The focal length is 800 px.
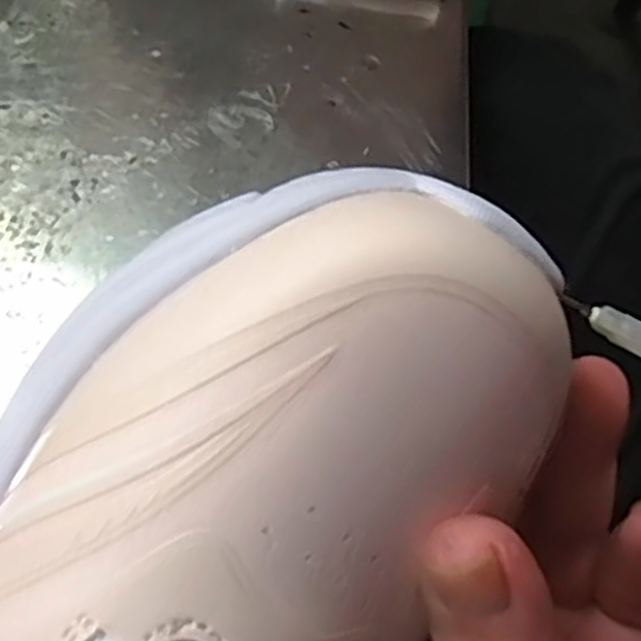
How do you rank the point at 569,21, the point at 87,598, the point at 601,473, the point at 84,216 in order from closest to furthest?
1. the point at 87,598
2. the point at 601,473
3. the point at 84,216
4. the point at 569,21

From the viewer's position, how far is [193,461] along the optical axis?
4.70 inches

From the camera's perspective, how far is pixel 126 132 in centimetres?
31.8

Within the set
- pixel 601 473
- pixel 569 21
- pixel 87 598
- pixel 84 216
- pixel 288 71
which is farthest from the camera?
pixel 569 21

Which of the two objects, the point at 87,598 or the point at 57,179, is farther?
the point at 57,179

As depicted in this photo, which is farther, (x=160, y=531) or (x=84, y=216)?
(x=84, y=216)

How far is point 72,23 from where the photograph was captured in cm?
33.5

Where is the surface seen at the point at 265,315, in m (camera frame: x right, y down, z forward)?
(-0.008, -0.001, 0.121)

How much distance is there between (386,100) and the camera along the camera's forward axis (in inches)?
13.22

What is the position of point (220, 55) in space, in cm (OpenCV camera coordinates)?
(-4.4, -11.5, 33.7)

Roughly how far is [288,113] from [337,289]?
8.87 inches

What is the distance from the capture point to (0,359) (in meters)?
0.28

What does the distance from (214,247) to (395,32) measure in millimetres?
256

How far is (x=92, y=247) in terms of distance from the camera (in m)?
0.30

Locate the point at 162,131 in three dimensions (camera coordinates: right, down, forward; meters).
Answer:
(-0.065, -0.077, 0.320)

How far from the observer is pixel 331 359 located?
0.12 meters

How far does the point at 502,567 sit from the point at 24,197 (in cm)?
24.1

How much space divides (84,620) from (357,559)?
42 millimetres

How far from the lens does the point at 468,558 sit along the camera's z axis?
0.13 meters

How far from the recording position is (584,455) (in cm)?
17.4

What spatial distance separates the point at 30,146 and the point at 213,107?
74 mm

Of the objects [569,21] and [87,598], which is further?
[569,21]

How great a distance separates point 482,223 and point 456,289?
0.01 m
